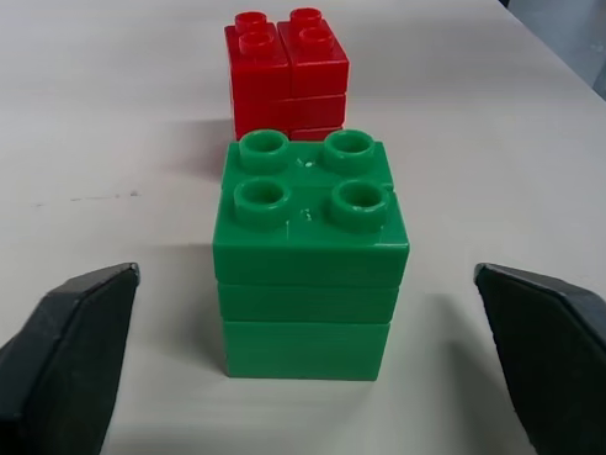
foreground pick, the green cube at <312, 268> vs the red cube at <282, 68> ... the green cube
depth order the spot at pixel <312, 324> vs the spot at pixel <338, 75> - farther ... the spot at pixel <338, 75>
lens-to-spot at pixel <506, 323> distance ... 8.9 cm
the spot at pixel <318, 374> depth value ... 9.5 cm
depth at the spot at pixel <270, 120> ... 13.7 cm
est. distance the green cube at <312, 268> to the red cube at <282, 68> ... 6.9 cm
range to the spot at pixel <242, 131> ... 13.7 cm
